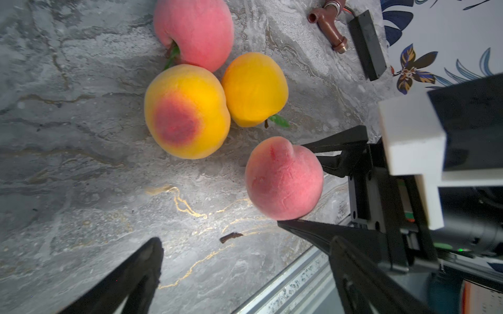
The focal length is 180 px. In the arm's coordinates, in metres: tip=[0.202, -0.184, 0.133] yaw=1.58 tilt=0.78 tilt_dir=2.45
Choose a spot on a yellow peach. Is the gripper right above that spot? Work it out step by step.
Yellow peach: at (186, 111)
Going straight down, the gripper lands at: (189, 205)
Offset right in the picture ≈ -0.022 m
Offset up in the picture ≈ 0.081 m
Picture right, in the arm's axes = (cos(yaw), sin(yaw)) = (cos(1.58), sin(1.58)) = (-0.009, 1.000)
Picture up, in the arm's axes = (-sin(yaw), cos(yaw)) = (-1.000, -0.009)
Move = offset right × picture right + offset up × picture up = -0.022 × (-0.009, 1.000) + 0.081 × (-1.000, -0.009) = (-0.081, -0.023) m
Goal = tip + move = (0.202, -0.184) + (-0.081, -0.023) = (0.121, -0.207) m
Distance to move = √((-0.081)² + (-0.023)²) = 0.084 m
Lined up (within 0.02 m)? 0.084 ≥ 0.02, so no
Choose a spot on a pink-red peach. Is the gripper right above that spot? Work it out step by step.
Pink-red peach: at (280, 177)
Going straight down, the gripper lands at: (189, 205)
Offset right in the picture ≈ 0.052 m
Offset up in the picture ≈ 0.033 m
Picture right, in the arm's axes = (cos(yaw), sin(yaw)) = (cos(1.58), sin(1.58)) = (-0.009, 1.000)
Picture up, in the arm's axes = (-sin(yaw), cos(yaw)) = (-1.000, -0.009)
Move = offset right × picture right + offset up × picture up = 0.052 × (-0.009, 1.000) + 0.033 × (-1.000, -0.009) = (-0.033, 0.052) m
Goal = tip + move = (0.202, -0.184) + (-0.033, 0.052) = (0.169, -0.132) m
Distance to move = √((-0.033)² + 0.052²) = 0.062 m
Lined up (within 0.02 m)? 0.062 ≥ 0.02, so no
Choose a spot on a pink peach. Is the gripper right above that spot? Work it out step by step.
Pink peach: at (194, 33)
Going straight down, the gripper lands at: (189, 205)
Offset right in the picture ≈ -0.016 m (as if seen from straight overhead; perspective puts the point's pixel right of the landing spot)
Offset up in the picture ≈ 0.149 m
Picture right, in the arm's axes = (cos(yaw), sin(yaw)) = (cos(1.58), sin(1.58)) = (-0.009, 1.000)
Picture up, in the arm's axes = (-sin(yaw), cos(yaw)) = (-1.000, -0.009)
Move = offset right × picture right + offset up × picture up = -0.016 × (-0.009, 1.000) + 0.149 × (-1.000, -0.009) = (-0.149, -0.017) m
Goal = tip + move = (0.202, -0.184) + (-0.149, -0.017) = (0.053, -0.201) m
Distance to move = √((-0.149)² + (-0.017)²) = 0.150 m
Lined up (within 0.02 m)? 0.150 ≥ 0.02, so no
